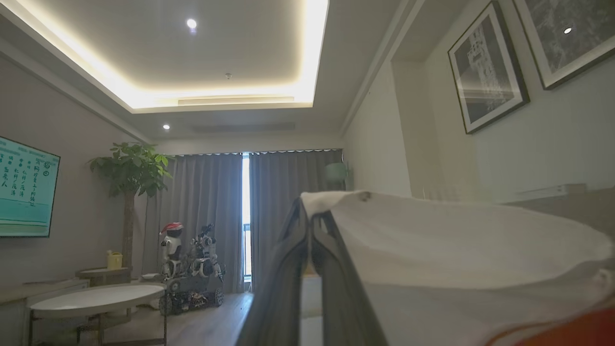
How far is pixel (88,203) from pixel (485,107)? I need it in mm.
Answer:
3565 millimetres
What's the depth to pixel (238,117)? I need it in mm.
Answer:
3245 millimetres
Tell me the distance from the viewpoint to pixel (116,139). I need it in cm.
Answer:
287.0 centimetres
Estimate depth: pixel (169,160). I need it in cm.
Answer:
363.7 centimetres
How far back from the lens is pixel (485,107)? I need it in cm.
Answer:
130.5 centimetres
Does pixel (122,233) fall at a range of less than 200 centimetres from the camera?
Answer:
nope
